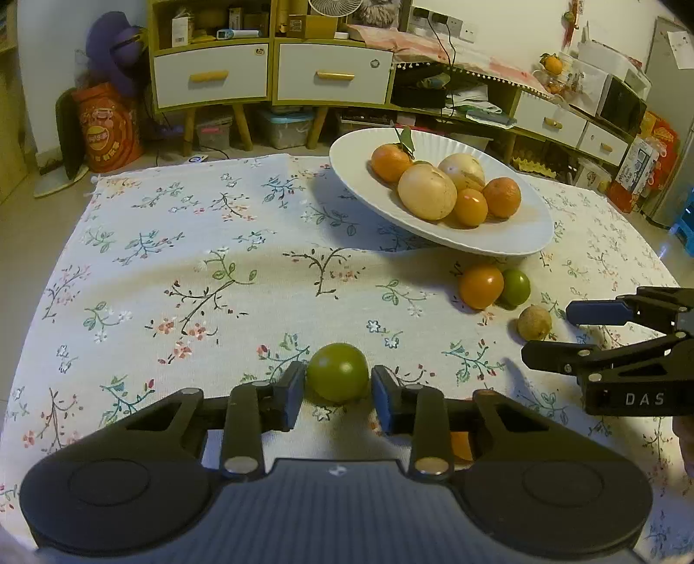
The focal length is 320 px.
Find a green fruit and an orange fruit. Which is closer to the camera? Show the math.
Green fruit: at (338, 371), depth ≈ 14.8 cm
Orange fruit: at (502, 192), depth ≈ 24.7 cm
Comparison: 14.8 < 24.7
Answer: green fruit
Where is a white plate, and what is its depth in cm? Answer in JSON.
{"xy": [526, 234], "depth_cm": 23.6}
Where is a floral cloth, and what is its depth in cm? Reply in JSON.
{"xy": [208, 277], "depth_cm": 19.6}
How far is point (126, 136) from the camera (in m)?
0.88
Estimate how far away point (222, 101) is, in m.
0.84
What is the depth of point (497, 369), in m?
0.18
